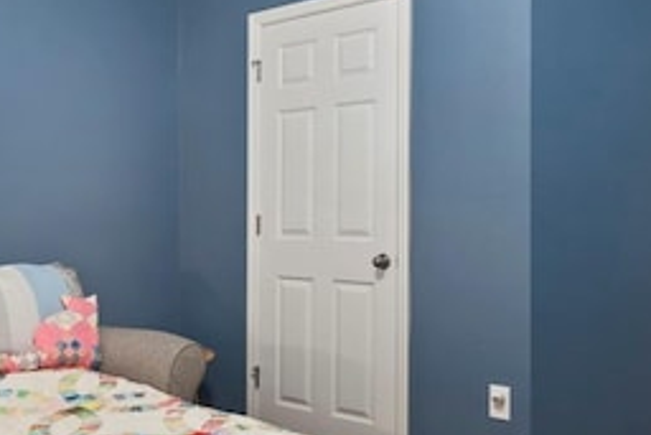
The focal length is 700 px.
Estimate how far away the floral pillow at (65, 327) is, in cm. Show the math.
Opposite edges: (67, 296), (66, 367)
True span: about 25.7 cm
Apparent span = sqrt((67 - 66)^2 + (367 - 296)^2) = 71 px
Depth = focal length * true span / apparent span = 700 * 25.7 / 71 = 253.4 cm
